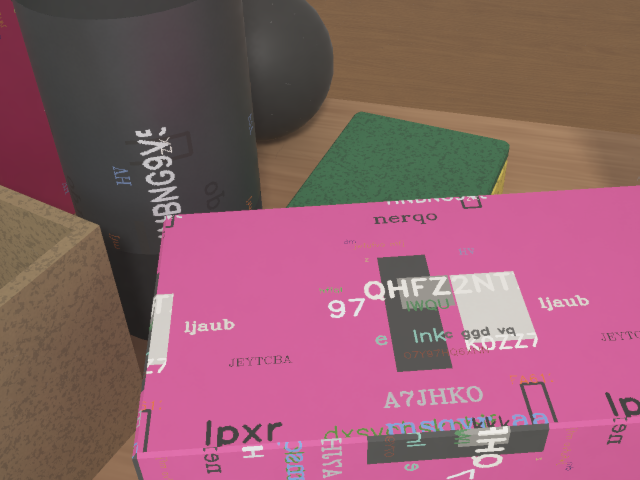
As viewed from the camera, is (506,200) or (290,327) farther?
(506,200)

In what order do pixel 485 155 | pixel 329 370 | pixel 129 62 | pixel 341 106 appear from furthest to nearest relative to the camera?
1. pixel 341 106
2. pixel 485 155
3. pixel 129 62
4. pixel 329 370

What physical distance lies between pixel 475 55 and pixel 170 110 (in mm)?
1830

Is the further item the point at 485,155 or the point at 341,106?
the point at 341,106

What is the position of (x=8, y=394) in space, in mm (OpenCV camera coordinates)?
(-72, 36, 183)

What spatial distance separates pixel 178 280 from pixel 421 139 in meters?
0.150

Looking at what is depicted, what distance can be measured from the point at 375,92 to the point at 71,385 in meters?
1.671

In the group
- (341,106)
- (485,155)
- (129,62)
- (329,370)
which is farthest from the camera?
(341,106)

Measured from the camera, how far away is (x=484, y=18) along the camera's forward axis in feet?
6.849

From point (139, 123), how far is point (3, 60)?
0.283ft

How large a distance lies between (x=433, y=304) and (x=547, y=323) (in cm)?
2.4

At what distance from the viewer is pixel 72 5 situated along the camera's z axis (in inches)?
7.30

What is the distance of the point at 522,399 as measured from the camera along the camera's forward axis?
15.2cm

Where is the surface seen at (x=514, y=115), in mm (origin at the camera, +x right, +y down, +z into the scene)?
(426, -273, 1728)

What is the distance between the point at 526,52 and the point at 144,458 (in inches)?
76.40

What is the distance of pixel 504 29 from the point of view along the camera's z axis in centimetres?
203.7

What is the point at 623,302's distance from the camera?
171 mm

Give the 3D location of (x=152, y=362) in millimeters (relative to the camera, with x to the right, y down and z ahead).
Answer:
(-34, 25, 162)

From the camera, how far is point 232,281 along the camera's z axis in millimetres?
179

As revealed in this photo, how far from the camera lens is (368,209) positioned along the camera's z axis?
19.8 centimetres

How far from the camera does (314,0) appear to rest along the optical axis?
2.203m

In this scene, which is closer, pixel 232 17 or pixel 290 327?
pixel 290 327

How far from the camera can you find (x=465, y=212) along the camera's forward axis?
0.196 meters
